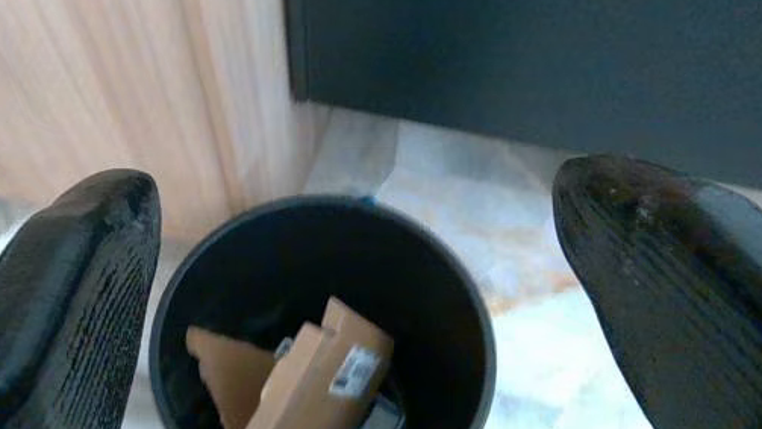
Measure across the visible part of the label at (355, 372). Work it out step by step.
Real size ≈ 5.0 cm
Edges: (343, 397), (367, 349)
Size in pixels = sqrt((367 - 343)^2 + (397 - 349)^2) = 54 px
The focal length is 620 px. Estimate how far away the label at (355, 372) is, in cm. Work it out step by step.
Distance from the camera = focal length * real size / size in pixels = 620 * 5.0 / 54 = 57.4 cm
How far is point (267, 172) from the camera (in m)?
0.71
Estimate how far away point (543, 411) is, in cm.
72.7
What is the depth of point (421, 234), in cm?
56.5
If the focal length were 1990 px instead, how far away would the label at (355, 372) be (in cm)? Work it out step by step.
Distance from the camera = focal length * real size / size in pixels = 1990 * 5.0 / 54 = 184.3 cm
